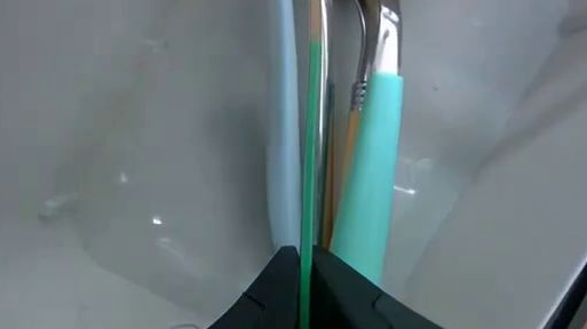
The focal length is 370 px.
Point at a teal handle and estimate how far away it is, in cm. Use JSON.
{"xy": [361, 234], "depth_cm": 11.0}
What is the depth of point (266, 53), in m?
0.129
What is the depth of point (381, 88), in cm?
11.0
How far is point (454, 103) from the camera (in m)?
0.138
